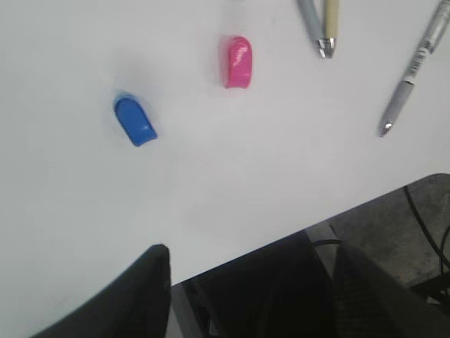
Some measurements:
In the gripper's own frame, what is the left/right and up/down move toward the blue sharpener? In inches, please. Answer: left 3.3; up 0.6
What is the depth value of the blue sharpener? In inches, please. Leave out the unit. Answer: 10.4
